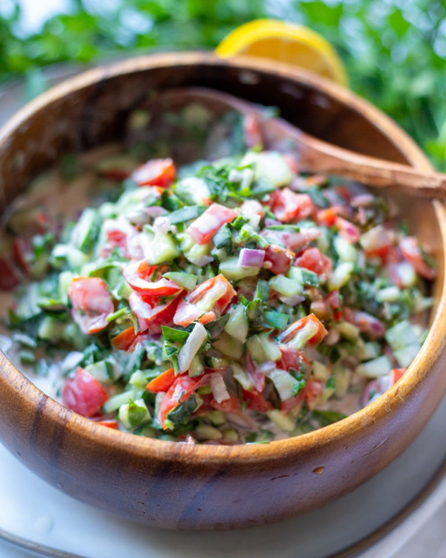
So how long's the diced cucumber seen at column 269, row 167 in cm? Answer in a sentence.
The length of the diced cucumber seen at column 269, row 167 is about 2.1 centimeters.
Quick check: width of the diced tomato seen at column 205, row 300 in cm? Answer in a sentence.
The diced tomato seen at column 205, row 300 is approximately 1.2 centimeters in width.
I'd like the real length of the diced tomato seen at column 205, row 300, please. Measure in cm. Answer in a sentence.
Tip to tip, the diced tomato seen at column 205, row 300 measures about 2.2 centimeters.
